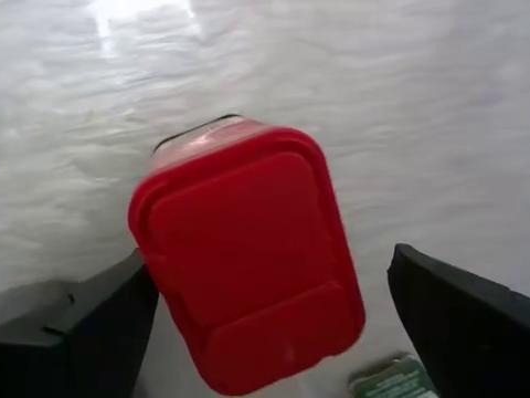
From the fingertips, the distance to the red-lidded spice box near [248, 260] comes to 0.03 metres.
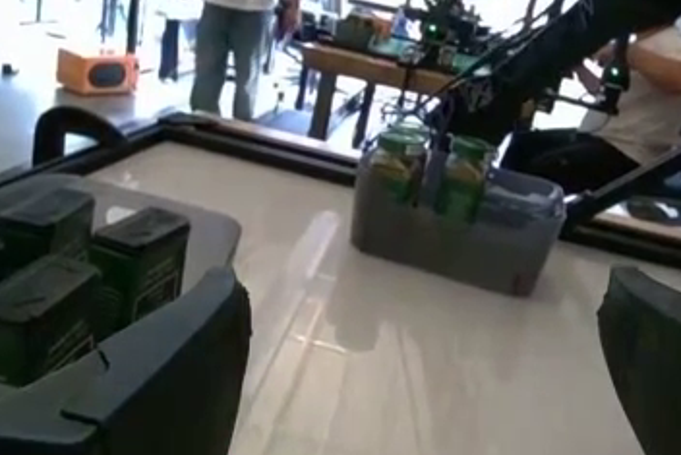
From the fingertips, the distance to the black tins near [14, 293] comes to 0.22 metres.
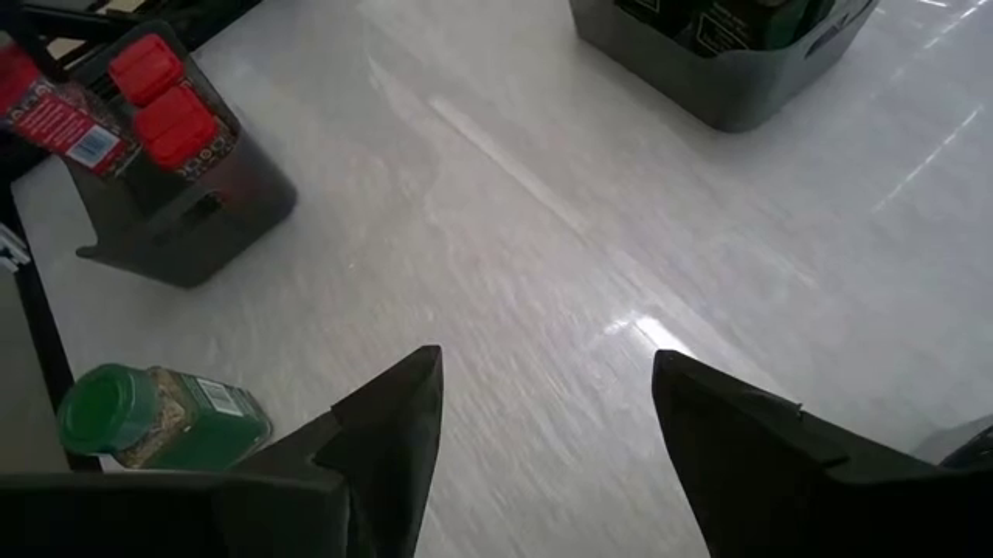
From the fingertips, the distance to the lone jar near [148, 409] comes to 0.26 metres.
